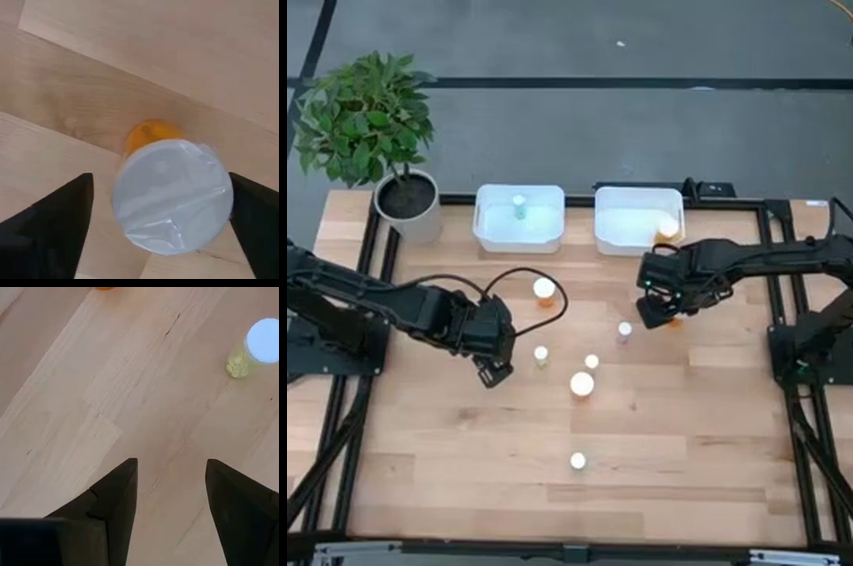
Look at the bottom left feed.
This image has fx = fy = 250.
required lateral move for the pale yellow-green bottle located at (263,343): right
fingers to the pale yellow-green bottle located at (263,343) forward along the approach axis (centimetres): 6.0
